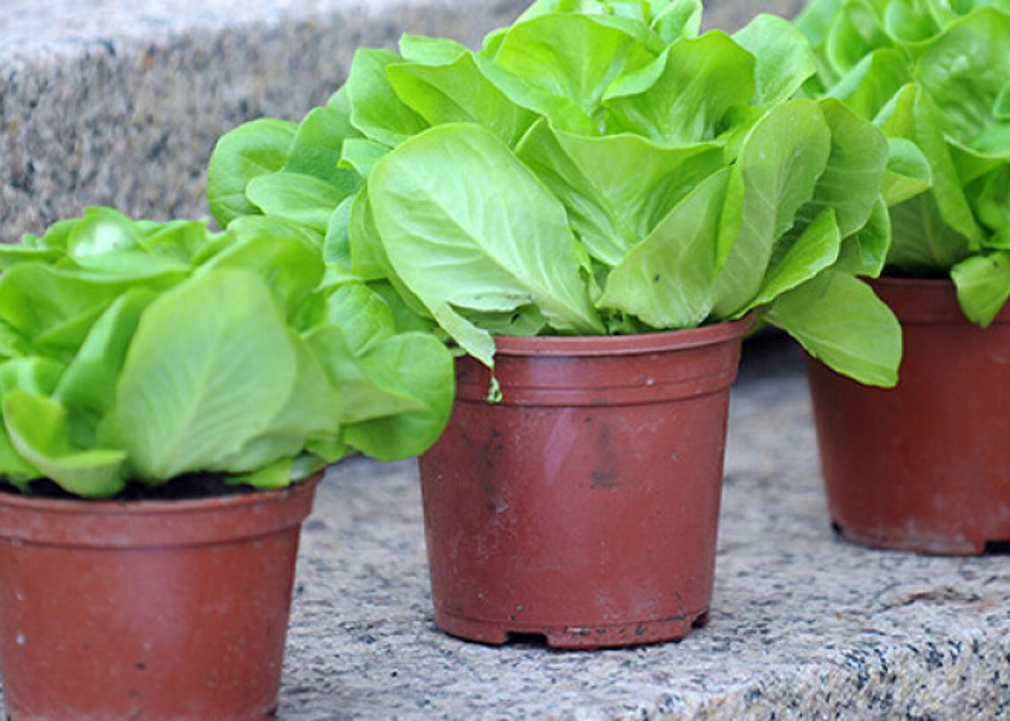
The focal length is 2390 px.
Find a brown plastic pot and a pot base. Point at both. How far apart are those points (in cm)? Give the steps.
Brown plastic pot: at (582, 490), depth ≈ 87.3 cm
Pot base: at (573, 632), depth ≈ 88.6 cm
Difference across the image ≈ 5.4 cm
Depth difference = 88.6 − 87.3 = 1.3 cm
Straight-line distance = √(difference across the image² + depth difference²) = √(5.4² + 1.3²) = 5.6 cm
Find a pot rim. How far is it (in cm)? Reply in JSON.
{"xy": [626, 340], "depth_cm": 85.9}
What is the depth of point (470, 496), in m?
0.886
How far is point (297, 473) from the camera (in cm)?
79.8
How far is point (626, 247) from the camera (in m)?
0.869
